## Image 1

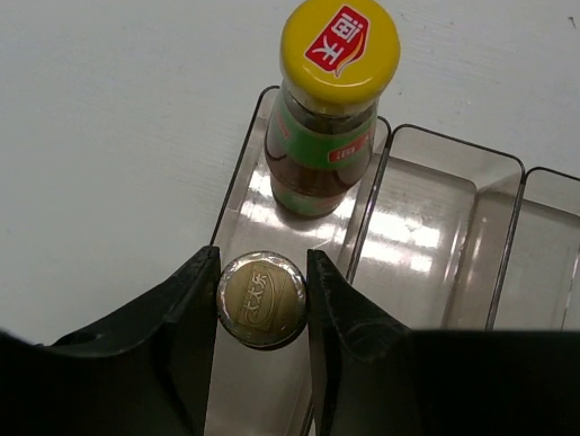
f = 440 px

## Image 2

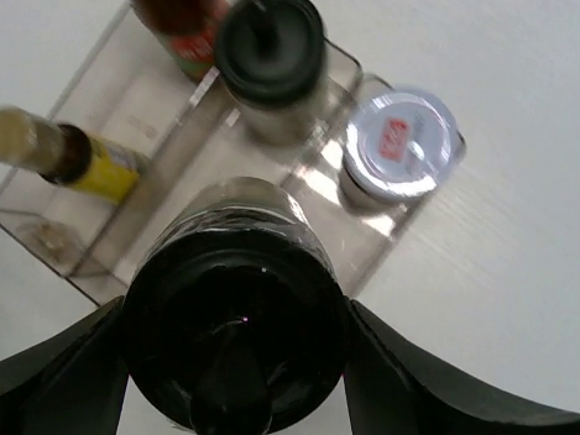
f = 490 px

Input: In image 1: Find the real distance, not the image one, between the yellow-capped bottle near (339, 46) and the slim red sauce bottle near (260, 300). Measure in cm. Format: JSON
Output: {"answer_cm": 7.3}
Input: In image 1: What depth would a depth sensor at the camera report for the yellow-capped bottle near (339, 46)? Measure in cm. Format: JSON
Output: {"answer_cm": 11.8}
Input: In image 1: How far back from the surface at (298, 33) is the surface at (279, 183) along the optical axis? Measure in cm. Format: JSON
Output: {"answer_cm": 10.2}
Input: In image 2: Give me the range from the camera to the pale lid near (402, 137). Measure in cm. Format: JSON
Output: {"answer_cm": 26.9}
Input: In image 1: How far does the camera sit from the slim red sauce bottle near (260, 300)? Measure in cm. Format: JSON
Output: {"answer_cm": 12.4}
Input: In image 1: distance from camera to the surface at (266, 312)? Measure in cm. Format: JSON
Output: {"answer_cm": 12.4}
